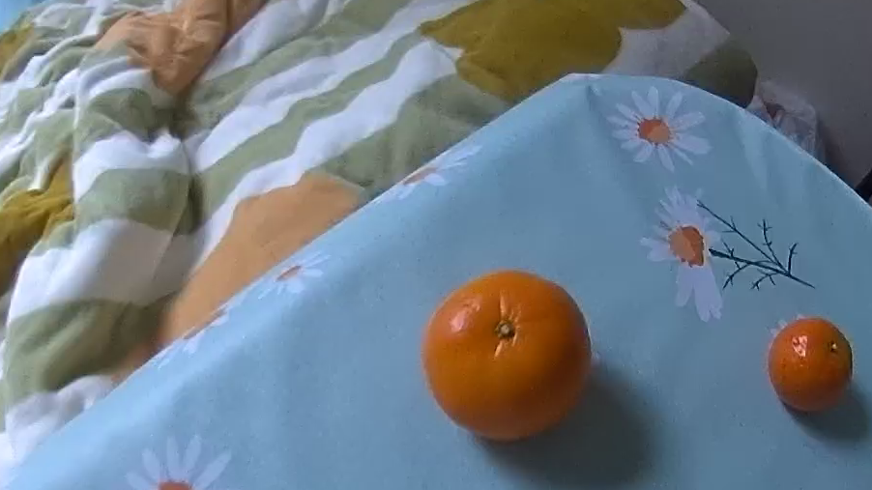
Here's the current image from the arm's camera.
Tell me how far into the scene the orange fruit at (x=504, y=348) sits, measured from the camera. Answer: 7.3 inches
Width across the orange fruit at (x=504, y=348), please. Answer: 2.2 inches
